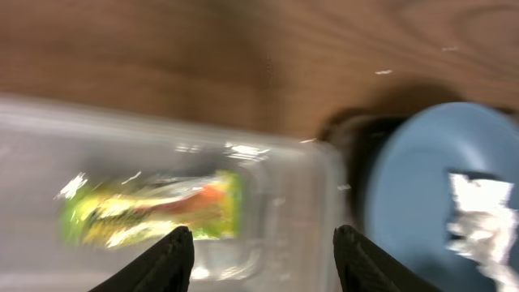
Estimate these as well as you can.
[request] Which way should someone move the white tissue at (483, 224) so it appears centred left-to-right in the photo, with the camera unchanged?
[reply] left
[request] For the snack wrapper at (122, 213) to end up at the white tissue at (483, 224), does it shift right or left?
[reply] right
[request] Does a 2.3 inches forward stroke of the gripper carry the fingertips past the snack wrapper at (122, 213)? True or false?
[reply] false
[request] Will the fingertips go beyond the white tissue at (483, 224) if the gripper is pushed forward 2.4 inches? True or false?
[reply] false
